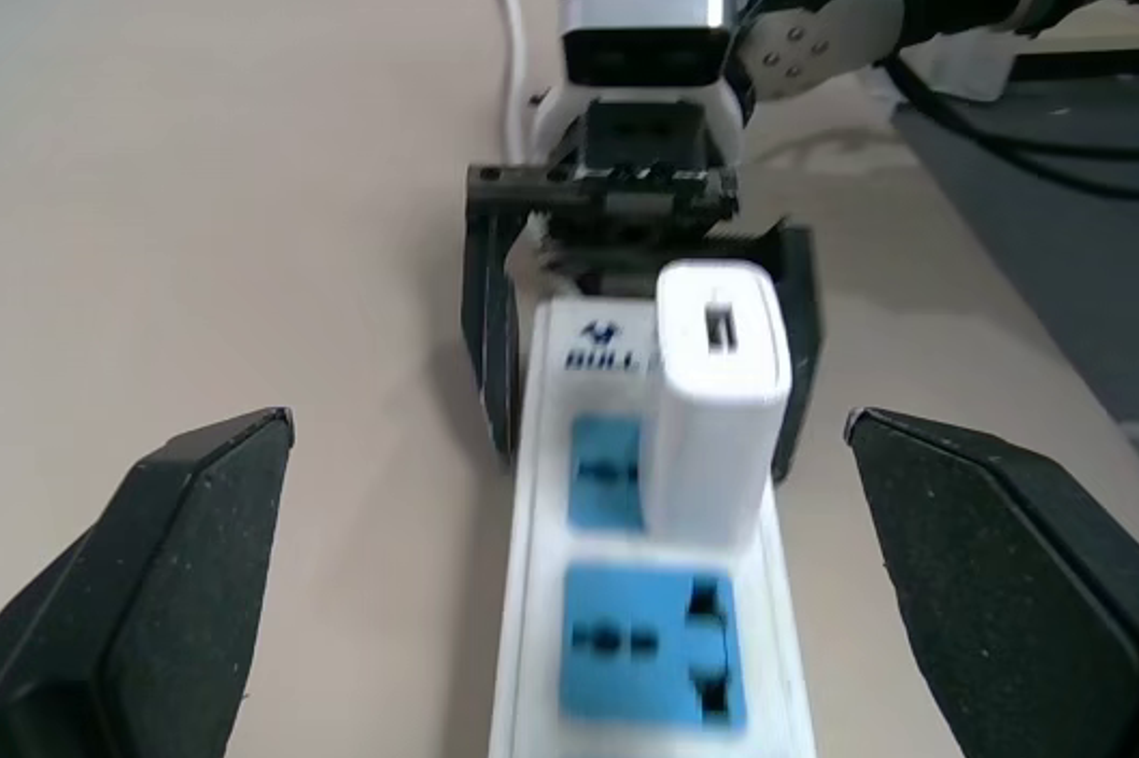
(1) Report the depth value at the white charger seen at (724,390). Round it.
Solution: around 15 centimetres
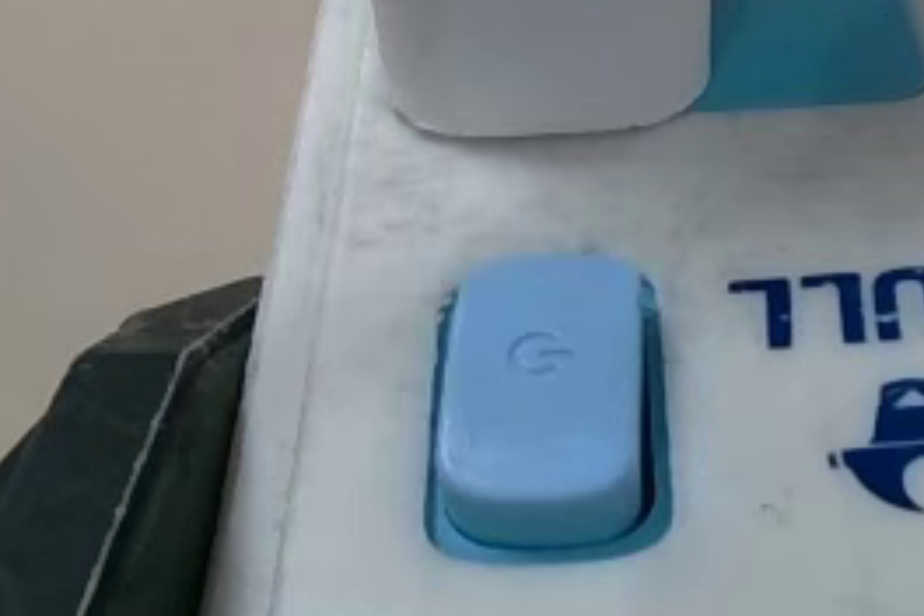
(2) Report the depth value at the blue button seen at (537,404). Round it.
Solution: around 7 centimetres
